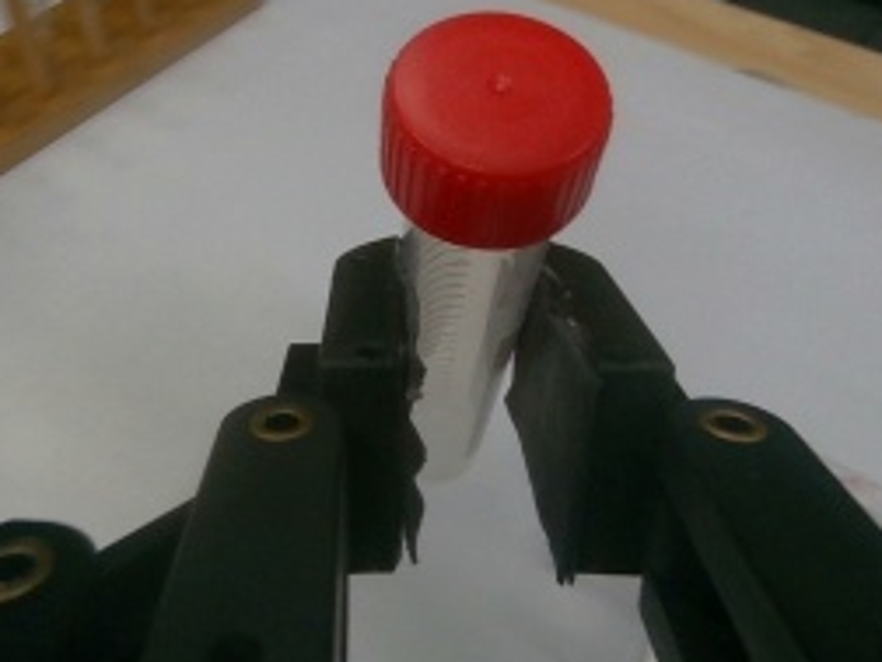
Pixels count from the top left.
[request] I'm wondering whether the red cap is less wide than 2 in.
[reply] yep
